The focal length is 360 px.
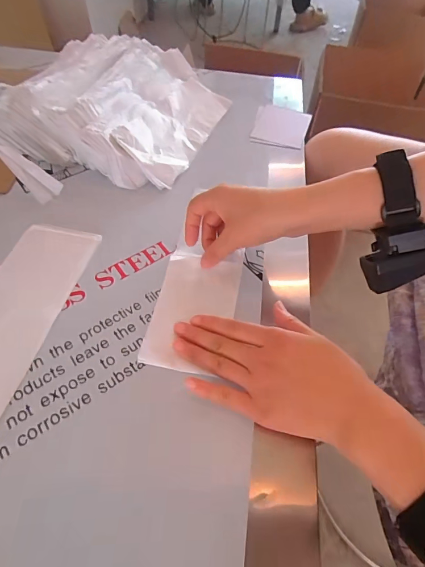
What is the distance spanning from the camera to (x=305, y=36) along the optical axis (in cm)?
231.1

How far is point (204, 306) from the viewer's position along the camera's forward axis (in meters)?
0.366

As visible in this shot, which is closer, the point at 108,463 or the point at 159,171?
the point at 108,463

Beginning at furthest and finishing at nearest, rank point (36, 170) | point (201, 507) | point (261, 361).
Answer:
point (36, 170) > point (261, 361) > point (201, 507)

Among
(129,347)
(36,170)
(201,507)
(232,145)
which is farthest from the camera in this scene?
(232,145)

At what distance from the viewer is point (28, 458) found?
27.4 centimetres

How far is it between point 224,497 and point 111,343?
0.161 metres

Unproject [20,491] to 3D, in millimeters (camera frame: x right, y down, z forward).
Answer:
(-138, 149, 258)

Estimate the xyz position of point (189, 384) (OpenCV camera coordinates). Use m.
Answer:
(-0.019, 0.083, 0.294)

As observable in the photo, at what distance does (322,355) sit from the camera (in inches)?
11.06

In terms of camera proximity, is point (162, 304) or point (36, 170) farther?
point (36, 170)

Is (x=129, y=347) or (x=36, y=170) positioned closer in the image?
(x=129, y=347)

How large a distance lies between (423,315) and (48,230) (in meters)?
0.406

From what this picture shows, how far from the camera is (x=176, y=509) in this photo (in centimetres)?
25.3

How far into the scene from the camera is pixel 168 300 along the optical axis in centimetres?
36.7

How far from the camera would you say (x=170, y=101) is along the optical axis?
0.557m

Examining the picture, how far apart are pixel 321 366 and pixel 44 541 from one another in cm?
22.2

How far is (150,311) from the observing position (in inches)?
14.12

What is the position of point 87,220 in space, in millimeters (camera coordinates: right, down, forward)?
(-159, -80, 457)

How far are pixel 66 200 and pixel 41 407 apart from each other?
10.39 inches

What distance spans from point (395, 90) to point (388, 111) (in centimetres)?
62.1

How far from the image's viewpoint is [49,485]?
26.1 centimetres

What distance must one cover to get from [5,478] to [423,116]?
3.336ft
